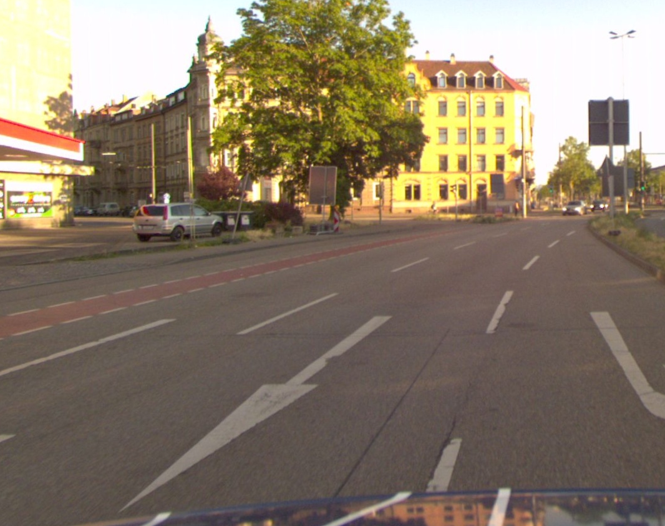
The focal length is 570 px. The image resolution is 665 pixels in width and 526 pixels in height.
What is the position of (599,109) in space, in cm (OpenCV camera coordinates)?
(1552, -891, 2998)

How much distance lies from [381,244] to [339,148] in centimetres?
1521

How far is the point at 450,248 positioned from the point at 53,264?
11.5 metres

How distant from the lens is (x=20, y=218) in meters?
42.5

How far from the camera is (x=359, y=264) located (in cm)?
1637

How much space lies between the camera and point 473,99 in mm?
67030

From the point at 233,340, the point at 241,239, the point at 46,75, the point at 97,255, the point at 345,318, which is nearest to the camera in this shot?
the point at 233,340

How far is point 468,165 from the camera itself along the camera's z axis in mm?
68070

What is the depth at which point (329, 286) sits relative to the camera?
1249cm

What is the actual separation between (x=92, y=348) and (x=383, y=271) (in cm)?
735

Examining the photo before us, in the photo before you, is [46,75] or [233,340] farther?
[46,75]

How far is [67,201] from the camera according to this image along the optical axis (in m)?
46.0

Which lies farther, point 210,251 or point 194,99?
point 194,99

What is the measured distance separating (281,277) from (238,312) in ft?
14.4

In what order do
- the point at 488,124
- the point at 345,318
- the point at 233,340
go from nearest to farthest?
the point at 233,340 → the point at 345,318 → the point at 488,124

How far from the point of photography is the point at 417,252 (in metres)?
19.1

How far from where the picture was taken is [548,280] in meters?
10.9

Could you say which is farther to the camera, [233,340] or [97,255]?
[97,255]

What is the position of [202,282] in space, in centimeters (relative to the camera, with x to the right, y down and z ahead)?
(-272, 39, 1486)

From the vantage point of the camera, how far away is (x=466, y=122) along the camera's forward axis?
67.5m

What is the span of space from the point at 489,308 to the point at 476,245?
12066 mm

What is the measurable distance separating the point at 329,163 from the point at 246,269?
832 inches

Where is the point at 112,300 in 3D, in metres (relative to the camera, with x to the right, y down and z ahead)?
(-3.89, 0.65, 12.86)
